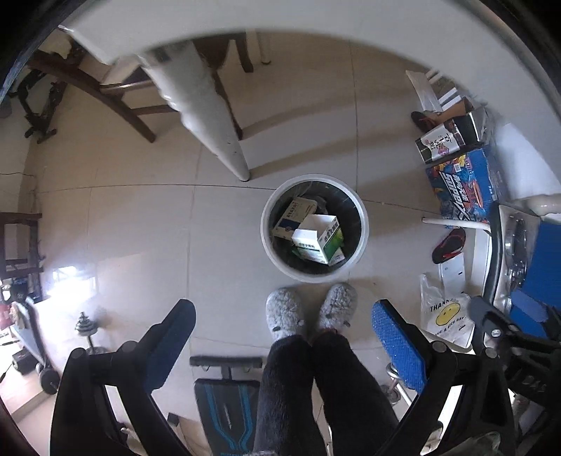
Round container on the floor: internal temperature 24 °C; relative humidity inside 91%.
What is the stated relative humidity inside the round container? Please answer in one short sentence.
The stated relative humidity inside the round container is 91%.
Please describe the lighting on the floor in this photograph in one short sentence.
The floor is lit unevenly, with a bright glare on the left side and soft shadows elsewhere.
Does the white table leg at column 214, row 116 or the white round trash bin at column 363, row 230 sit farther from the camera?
The white round trash bin
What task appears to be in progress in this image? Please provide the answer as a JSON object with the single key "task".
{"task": "placing small boxes into or removing them from a round container on the floor"}
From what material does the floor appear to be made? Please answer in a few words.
Glossy, light-coloured tiles.
